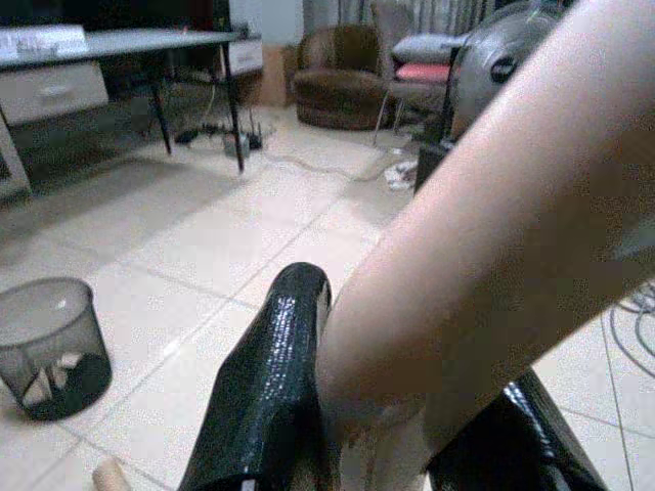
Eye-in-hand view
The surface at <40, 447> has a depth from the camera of 89.5cm.
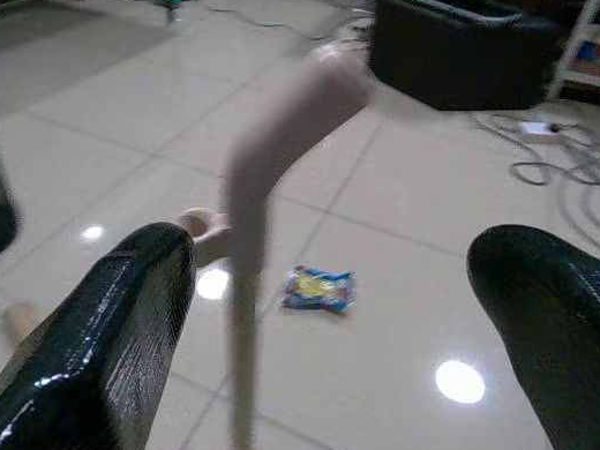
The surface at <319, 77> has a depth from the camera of 11.0cm.
